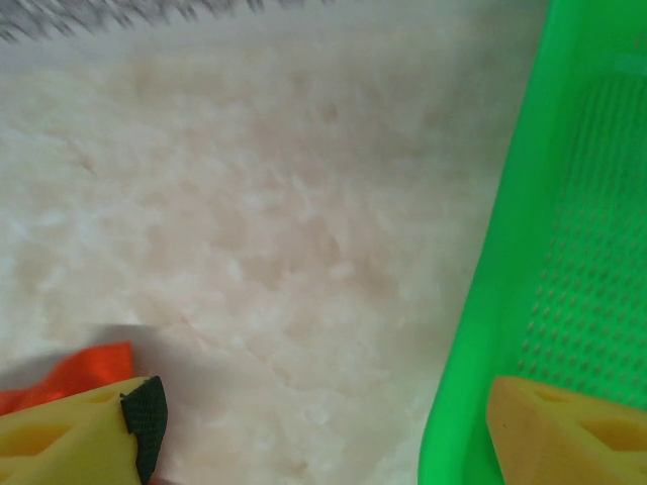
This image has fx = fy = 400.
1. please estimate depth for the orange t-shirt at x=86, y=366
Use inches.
The distance between the lens and the orange t-shirt at x=86, y=366 is 10.4 in.
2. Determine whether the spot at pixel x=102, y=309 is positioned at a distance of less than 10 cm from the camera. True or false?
false
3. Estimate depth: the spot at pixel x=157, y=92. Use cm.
In camera coordinates, the spot at pixel x=157, y=92 has a depth of 36.3 cm.
